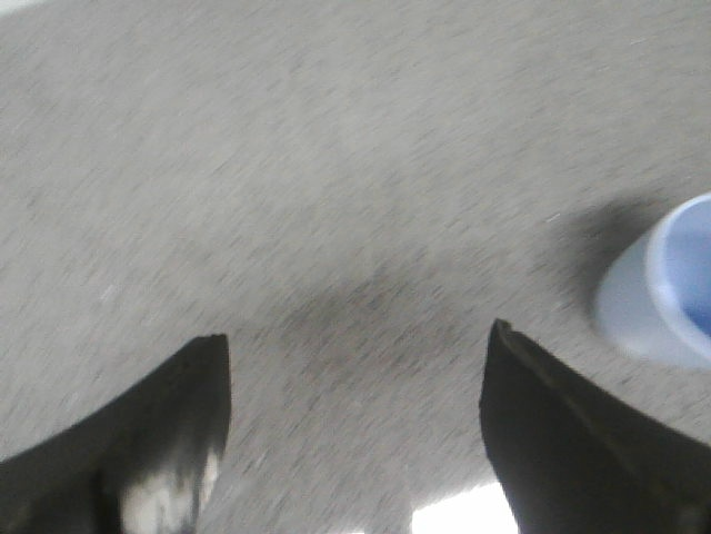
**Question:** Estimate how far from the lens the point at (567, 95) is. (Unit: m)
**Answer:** Approx. 0.380 m.

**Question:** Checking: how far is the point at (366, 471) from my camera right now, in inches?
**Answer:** Approx. 12.4 in.

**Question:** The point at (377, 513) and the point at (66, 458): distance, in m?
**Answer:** Approx. 0.276 m.

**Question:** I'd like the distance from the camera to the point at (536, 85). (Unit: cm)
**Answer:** Approx. 38.3 cm.

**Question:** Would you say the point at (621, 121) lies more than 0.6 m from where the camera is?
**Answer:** No.

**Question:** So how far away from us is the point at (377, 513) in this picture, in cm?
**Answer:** Approx. 30.9 cm.

